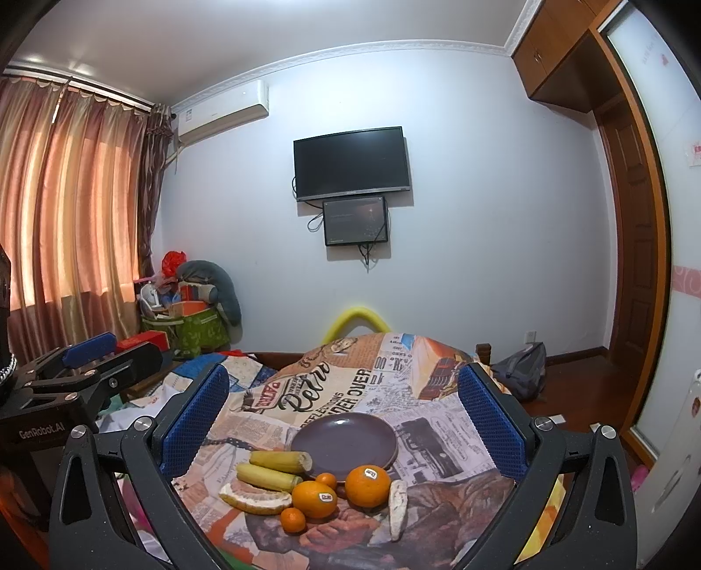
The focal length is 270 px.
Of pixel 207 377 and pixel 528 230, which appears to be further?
pixel 528 230

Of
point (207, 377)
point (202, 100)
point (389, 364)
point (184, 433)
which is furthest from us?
point (202, 100)

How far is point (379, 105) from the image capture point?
4.994ft

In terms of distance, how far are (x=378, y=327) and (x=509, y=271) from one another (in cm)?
96.5

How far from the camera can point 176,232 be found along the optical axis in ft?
6.413

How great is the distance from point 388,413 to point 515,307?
59.11 inches

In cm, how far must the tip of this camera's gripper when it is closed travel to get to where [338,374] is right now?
69.1

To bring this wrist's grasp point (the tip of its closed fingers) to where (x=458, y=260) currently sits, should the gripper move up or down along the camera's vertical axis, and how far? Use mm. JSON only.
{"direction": "up", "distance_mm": 227}

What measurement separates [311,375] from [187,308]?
124.5 centimetres

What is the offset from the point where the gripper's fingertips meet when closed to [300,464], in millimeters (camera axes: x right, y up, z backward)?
(-65, -230, -222)

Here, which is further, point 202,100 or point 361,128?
point 202,100

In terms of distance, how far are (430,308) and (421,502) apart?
1.481m

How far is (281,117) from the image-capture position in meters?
1.657

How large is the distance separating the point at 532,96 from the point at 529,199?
0.845 meters

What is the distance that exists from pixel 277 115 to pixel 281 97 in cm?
16.9

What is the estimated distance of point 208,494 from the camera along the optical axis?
0.297 metres

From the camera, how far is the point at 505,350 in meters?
1.636

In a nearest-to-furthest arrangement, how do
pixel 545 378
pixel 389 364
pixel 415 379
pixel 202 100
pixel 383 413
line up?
pixel 383 413 < pixel 415 379 < pixel 389 364 < pixel 545 378 < pixel 202 100

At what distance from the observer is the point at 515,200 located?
1.460m

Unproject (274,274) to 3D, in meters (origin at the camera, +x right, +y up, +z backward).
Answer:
(-0.467, 0.112, -1.839)

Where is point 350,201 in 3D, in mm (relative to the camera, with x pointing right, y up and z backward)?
(48, 542, -1598)

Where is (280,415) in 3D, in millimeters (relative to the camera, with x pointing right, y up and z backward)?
(-139, -277, -549)

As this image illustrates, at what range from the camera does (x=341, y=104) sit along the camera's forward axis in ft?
5.136

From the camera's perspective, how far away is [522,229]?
1.484 metres

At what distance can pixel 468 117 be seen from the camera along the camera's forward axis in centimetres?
142.1

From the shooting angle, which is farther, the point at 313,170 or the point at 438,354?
the point at 313,170

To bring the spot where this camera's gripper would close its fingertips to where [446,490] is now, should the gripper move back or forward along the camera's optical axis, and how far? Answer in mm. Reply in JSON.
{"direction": "forward", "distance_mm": 181}
